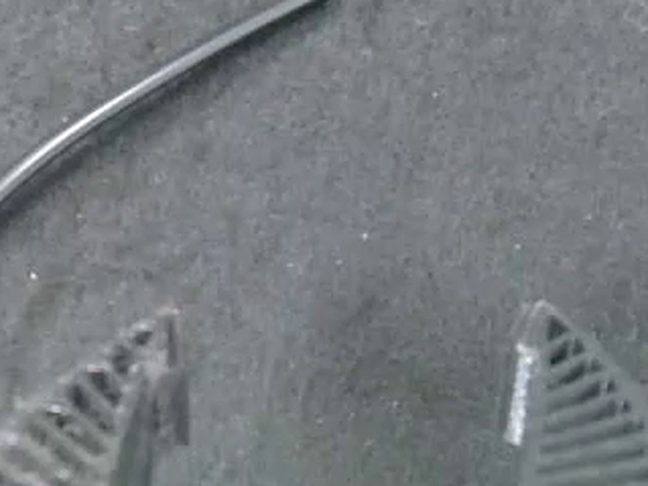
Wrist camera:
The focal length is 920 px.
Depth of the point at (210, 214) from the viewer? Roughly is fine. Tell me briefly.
It's roughly 166 mm from the lens.
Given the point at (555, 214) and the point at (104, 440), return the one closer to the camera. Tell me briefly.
Going with the point at (104, 440).
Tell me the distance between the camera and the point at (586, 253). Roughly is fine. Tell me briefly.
I'd estimate 168 mm.
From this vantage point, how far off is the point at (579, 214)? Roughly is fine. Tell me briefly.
Roughly 168 mm from the viewpoint.
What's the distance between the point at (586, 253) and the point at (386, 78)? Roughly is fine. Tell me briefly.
Approximately 48 mm.
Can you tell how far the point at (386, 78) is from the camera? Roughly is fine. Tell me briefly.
Its depth is about 170 mm.
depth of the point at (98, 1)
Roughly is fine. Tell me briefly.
The point at (98, 1) sits about 169 mm away.
